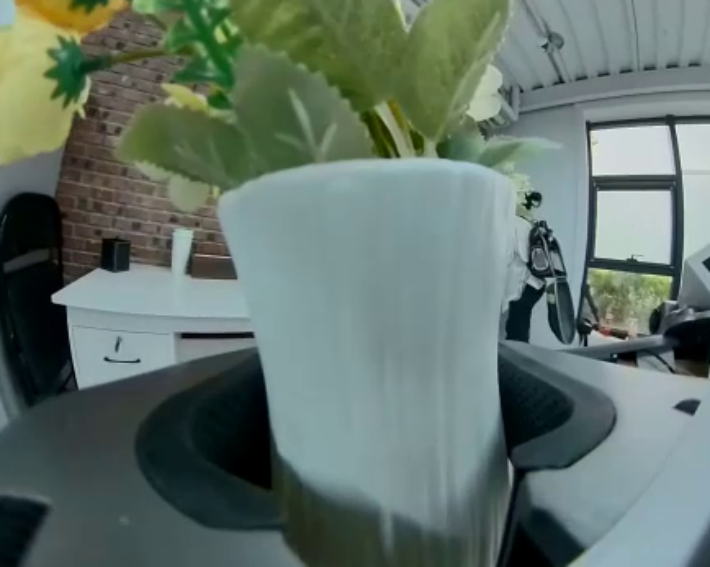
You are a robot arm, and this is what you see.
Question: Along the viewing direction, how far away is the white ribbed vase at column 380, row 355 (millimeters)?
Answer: 55 mm

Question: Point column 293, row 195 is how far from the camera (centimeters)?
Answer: 4.8 cm

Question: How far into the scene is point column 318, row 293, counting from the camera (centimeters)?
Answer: 5.3 cm

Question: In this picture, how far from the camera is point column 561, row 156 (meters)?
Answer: 1.806 m

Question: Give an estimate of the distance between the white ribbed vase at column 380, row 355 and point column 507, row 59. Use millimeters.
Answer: 3029 mm

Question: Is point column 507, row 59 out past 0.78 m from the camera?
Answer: yes

